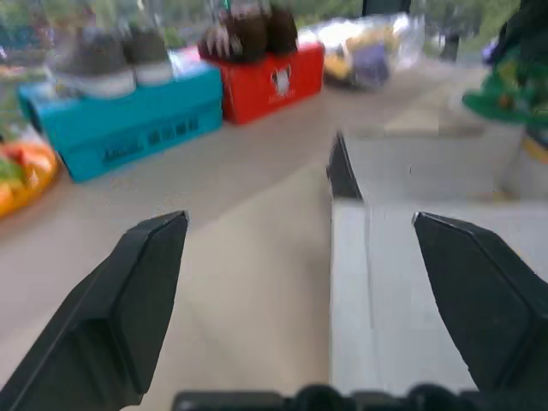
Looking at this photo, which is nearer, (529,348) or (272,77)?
(529,348)

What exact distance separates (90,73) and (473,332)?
379 mm

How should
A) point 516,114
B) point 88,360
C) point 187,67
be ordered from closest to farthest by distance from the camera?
1. point 88,360
2. point 516,114
3. point 187,67

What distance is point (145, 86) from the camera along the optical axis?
0.37m

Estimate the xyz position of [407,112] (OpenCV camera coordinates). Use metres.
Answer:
(0.187, -0.132, 0.472)

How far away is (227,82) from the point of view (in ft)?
1.41

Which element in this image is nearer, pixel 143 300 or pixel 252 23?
pixel 143 300

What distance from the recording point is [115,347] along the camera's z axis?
0.202ft

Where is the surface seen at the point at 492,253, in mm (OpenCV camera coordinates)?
(47, 10, 71)

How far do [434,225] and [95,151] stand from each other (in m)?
0.36

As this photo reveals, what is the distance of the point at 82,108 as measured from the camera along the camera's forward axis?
333 mm

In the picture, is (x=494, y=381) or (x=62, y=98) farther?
(x=62, y=98)

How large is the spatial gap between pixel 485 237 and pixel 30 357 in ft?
0.30

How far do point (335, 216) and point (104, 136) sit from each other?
26.4cm

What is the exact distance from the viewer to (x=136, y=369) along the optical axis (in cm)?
6.7

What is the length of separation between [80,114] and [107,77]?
4.6 cm

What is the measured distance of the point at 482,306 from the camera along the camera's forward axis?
72mm

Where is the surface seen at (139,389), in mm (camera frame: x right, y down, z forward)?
(-28, 38, 70)

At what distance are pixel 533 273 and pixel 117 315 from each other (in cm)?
7.9

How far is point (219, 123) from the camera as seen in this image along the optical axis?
452 mm

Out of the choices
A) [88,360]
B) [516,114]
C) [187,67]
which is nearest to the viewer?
[88,360]

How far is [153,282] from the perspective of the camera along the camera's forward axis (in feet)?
0.24

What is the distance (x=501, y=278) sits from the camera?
6.7 centimetres
